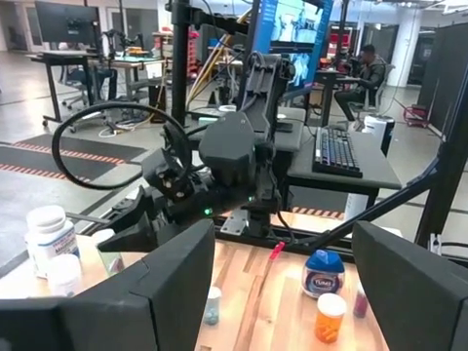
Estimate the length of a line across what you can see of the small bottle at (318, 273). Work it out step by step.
Actual size: about 7.1 cm
Opposite edges: (303, 273), (343, 273)
Size in the image = 343 - 303 = 40 px
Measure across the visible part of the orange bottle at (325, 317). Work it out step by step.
Actual size: about 3.9 cm
Opposite edges: (316, 317), (342, 319)
Size in the image = sqrt((342 - 316)^2 + (319 - 317)^2) = 26 px
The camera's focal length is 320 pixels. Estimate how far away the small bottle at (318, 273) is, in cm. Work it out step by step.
Depth = focal length * actual size / size in the image = 320 * 7.1 / 40 = 56.8 cm
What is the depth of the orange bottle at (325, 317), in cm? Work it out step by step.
Depth = focal length * actual size / size in the image = 320 * 3.9 / 26 = 48.0 cm
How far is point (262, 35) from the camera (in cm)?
85.9
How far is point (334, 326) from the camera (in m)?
0.494
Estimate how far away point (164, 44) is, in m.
5.198
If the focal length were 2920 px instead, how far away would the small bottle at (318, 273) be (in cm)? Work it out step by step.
Depth = focal length * actual size / size in the image = 2920 * 7.1 / 40 = 518.3 cm
